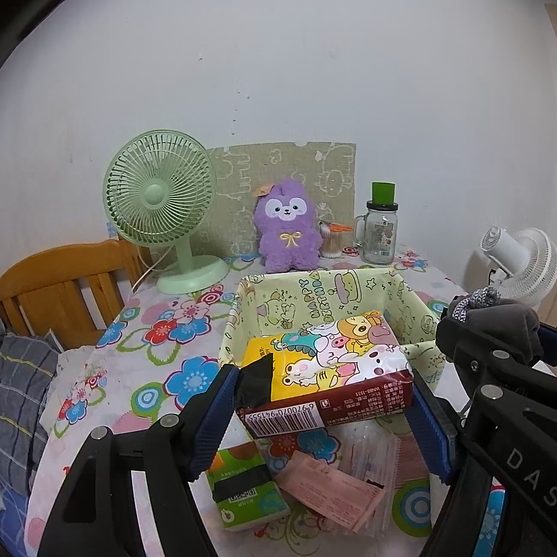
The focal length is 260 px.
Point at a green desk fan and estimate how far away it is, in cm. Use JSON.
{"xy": [159, 182], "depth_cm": 34.2}
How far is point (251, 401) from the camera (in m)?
0.10
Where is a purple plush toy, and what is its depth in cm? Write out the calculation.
Pixel: (285, 215)
Opposite edges: (260, 230), (313, 222)
Span in the image = √((313 − 260)² + (230 − 222)²) = 54 px
Actual span ≈ 11.8 cm
Depth = focal length × actual span ÷ span in the image = 260 × 11.8 ÷ 54 = 56.8 cm
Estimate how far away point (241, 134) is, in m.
0.52
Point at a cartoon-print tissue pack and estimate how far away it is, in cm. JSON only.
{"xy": [345, 370], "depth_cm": 9.8}
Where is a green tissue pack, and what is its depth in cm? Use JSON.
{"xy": [247, 498], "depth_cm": 15.3}
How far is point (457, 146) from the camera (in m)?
0.62
